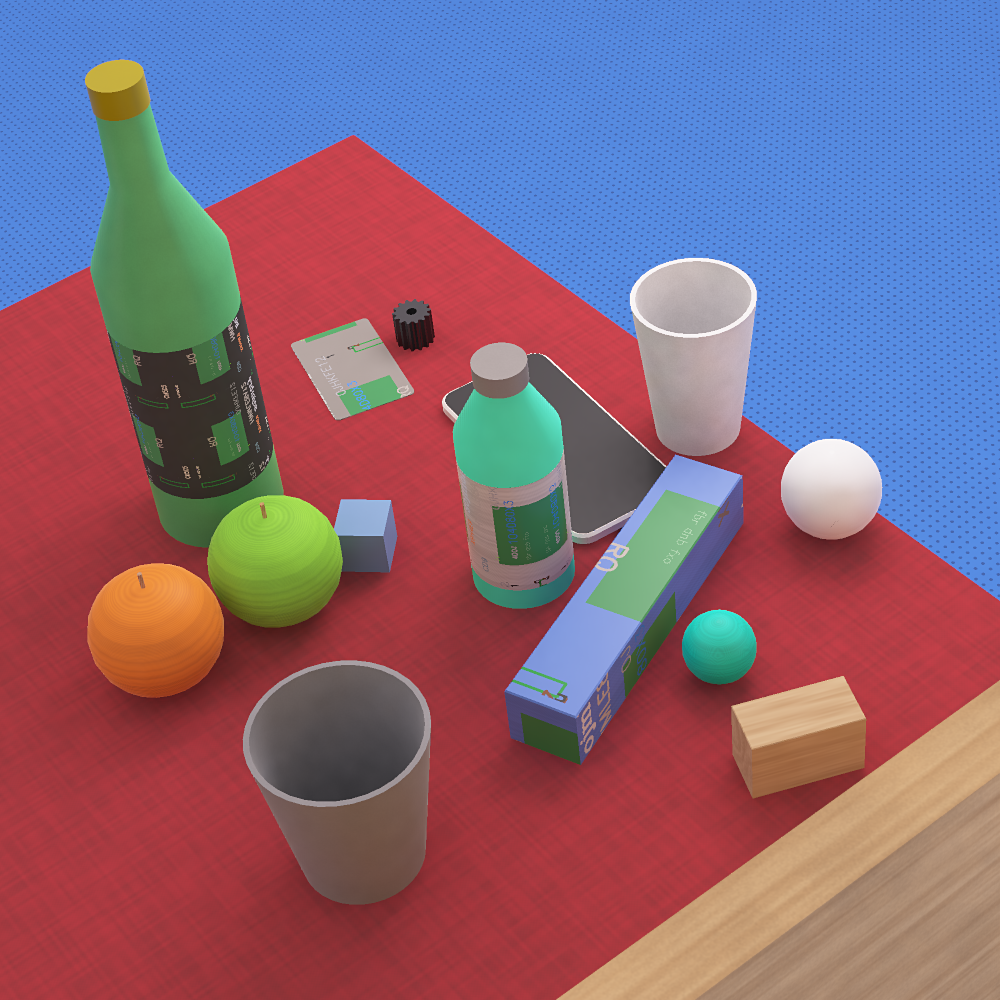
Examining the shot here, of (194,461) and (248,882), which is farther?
(194,461)

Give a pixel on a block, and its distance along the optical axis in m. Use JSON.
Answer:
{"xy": [366, 535], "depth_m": 1.228}

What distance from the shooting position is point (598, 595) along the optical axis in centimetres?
116.5

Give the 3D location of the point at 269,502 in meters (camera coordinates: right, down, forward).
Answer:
(-0.128, 0.001, 1.199)

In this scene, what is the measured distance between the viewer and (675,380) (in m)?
1.247

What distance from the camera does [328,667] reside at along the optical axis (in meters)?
1.068

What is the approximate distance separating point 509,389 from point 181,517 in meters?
0.246

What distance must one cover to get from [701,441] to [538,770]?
0.830 ft

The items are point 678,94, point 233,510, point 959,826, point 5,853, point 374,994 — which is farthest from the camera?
point 678,94

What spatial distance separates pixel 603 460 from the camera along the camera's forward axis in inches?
50.65

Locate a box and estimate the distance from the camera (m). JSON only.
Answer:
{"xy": [624, 610], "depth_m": 1.155}

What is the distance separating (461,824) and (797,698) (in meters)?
0.184

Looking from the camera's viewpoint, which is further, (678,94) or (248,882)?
(678,94)

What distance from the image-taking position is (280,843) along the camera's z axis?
1113 mm

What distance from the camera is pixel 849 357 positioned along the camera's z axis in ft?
7.561

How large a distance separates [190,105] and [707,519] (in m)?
1.737

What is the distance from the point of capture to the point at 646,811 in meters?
1.106

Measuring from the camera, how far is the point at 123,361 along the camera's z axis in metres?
1.191

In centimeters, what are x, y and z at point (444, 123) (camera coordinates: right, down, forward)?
(-6.9, -46.9, 269.3)
